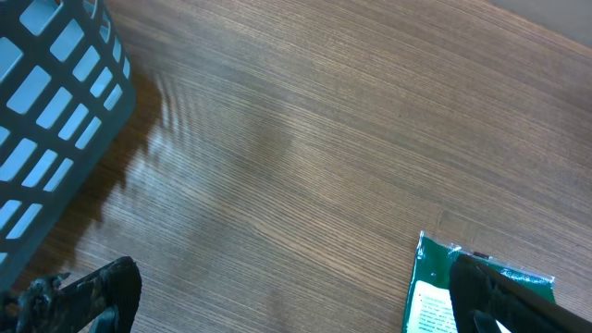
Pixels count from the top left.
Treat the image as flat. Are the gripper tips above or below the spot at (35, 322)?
Above

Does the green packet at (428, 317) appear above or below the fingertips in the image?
Below

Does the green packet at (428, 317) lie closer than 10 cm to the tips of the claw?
No

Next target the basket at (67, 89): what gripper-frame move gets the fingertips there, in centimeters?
left: 14.3, then up: 3.4, then forward: 11.7

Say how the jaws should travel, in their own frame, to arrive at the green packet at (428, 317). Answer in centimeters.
right: 11.5, then down: 15.9, then forward: 10.4

